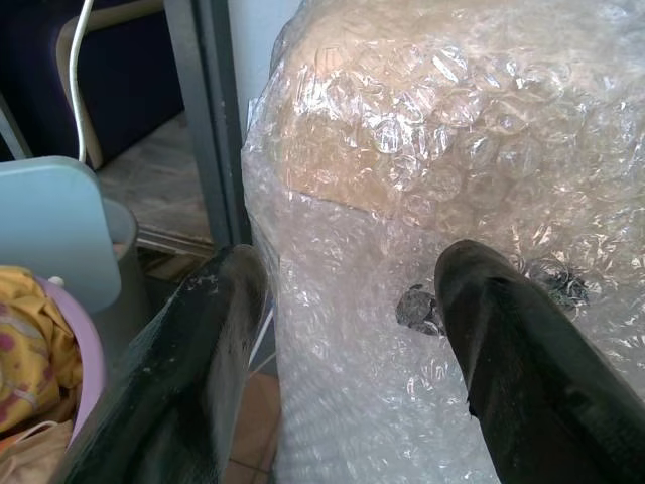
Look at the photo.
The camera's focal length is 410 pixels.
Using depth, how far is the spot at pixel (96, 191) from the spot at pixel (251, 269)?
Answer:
41.1 centimeters
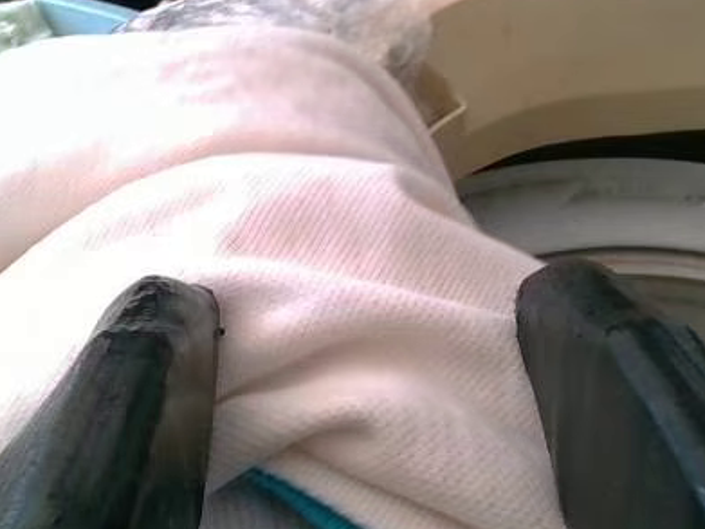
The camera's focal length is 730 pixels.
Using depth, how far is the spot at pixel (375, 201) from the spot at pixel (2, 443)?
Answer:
6.5 centimeters
